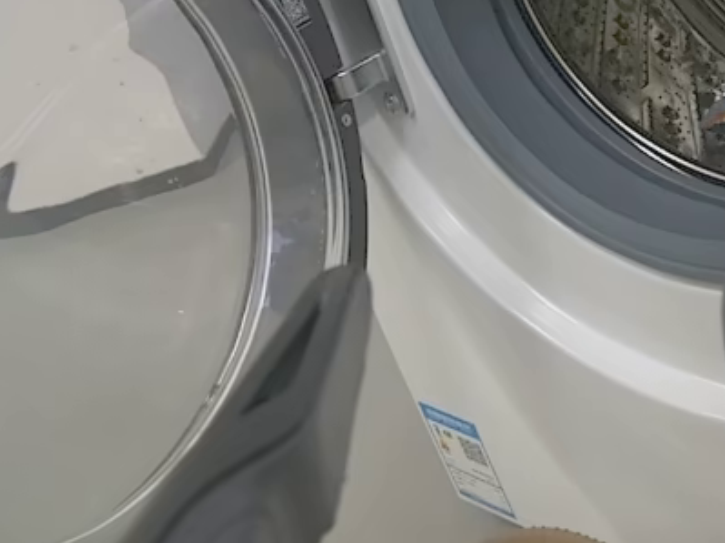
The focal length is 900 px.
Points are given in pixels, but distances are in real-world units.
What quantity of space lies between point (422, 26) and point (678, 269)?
0.600ft

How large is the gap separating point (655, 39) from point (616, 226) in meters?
0.179

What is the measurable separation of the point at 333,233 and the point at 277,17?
123 millimetres

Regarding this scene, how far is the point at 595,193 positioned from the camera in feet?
1.488

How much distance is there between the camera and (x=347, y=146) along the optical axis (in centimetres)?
50.0

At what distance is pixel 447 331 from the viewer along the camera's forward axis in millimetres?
592

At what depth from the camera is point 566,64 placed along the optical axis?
49.0 centimetres

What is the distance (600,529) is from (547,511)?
0.049 m

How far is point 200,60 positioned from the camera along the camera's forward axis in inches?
17.26

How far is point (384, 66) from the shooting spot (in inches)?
19.30

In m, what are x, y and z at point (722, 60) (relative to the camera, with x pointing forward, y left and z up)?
(0.550, -0.240, 0.138)

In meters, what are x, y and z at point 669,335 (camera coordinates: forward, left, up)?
(0.458, -0.163, -0.035)

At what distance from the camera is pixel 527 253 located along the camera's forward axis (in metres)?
0.506

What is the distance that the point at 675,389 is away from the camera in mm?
462

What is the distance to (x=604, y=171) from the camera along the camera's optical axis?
464 millimetres

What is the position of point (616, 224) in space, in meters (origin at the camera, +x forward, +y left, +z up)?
(0.447, -0.132, 0.023)
